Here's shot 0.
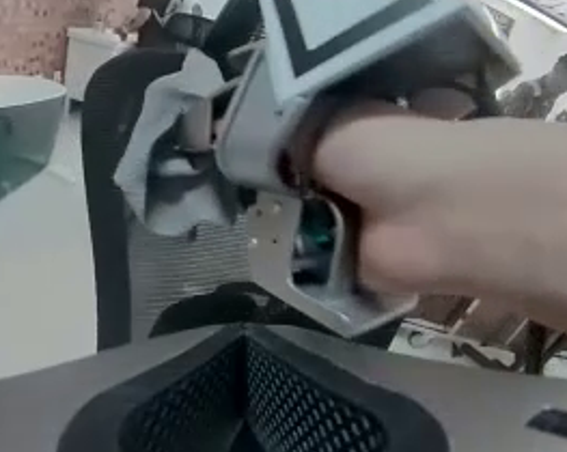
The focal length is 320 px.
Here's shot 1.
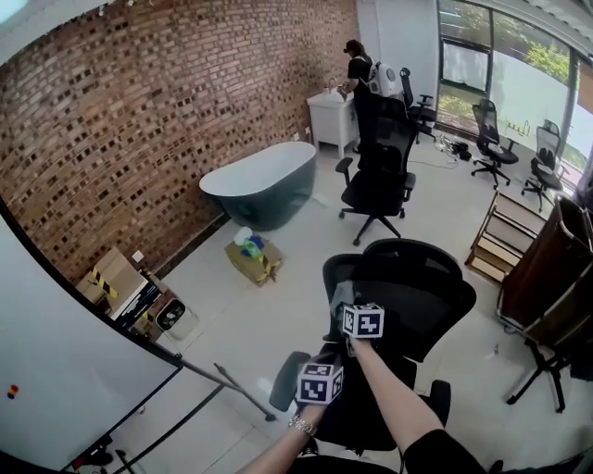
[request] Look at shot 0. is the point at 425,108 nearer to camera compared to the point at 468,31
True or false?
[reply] False.
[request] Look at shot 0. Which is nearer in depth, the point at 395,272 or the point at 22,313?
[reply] The point at 395,272.
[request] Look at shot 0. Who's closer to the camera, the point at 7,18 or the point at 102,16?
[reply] The point at 7,18.
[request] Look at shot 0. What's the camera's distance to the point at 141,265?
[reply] 357 millimetres.
